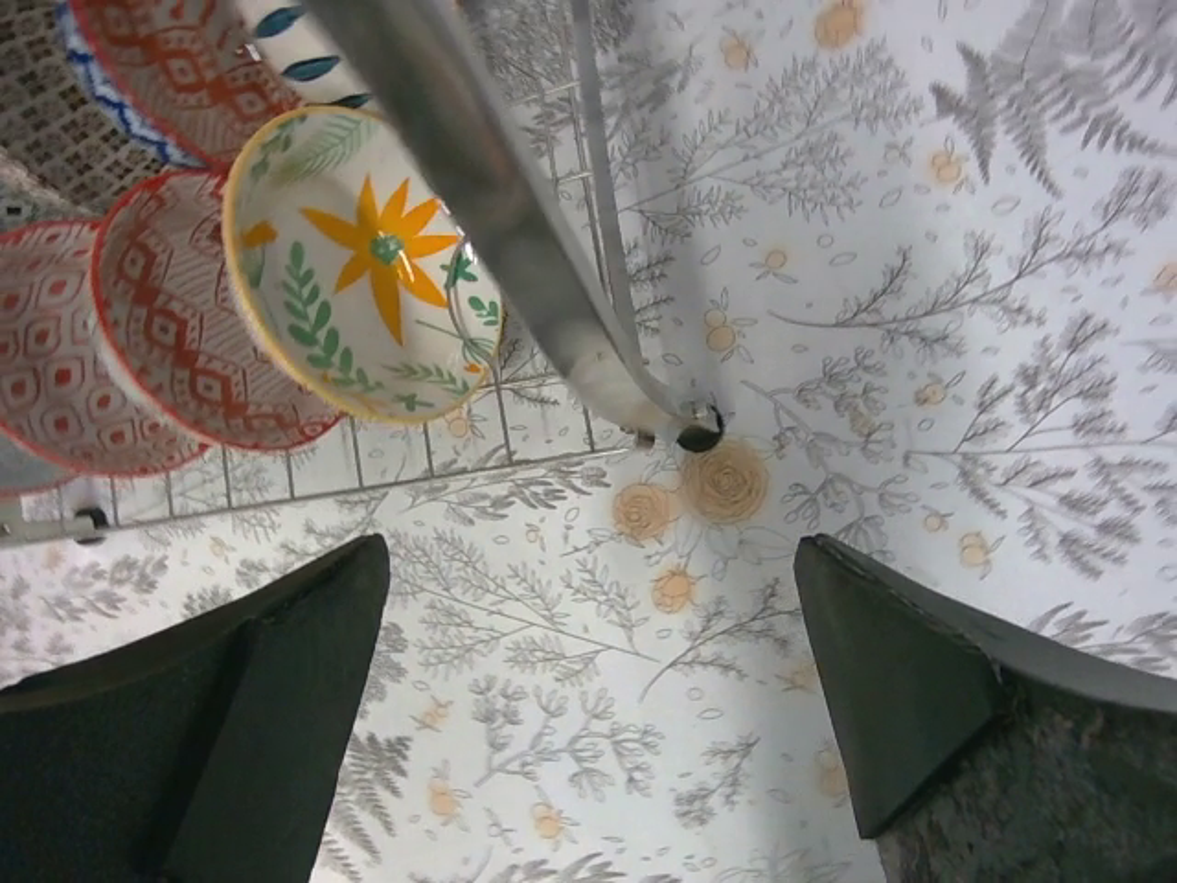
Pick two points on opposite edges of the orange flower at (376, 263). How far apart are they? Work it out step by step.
Real span ≈ 4.7 cm
Edge pixels: (337, 283), (433, 235)
Apparent span = √((433 - 337)² + (283 - 235)²) = 107 px
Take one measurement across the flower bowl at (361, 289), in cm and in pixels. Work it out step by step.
Real span ≈ 11.6 cm
Edge pixels: (258, 135), (443, 414)
Apparent span = √((443 - 258)² + (414 - 135)²) = 335 px
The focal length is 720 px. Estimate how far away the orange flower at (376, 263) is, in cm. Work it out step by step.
Distance from the camera = focal length · real span / apparent span = 720 · 4.7 / 107 = 31.6 cm
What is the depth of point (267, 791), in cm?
9.4
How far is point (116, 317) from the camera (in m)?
0.251
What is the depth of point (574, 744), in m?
0.349
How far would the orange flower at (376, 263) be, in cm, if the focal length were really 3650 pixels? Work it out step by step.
Distance from the camera = focal length · real span / apparent span = 3650 · 4.7 / 107 = 160.3 cm
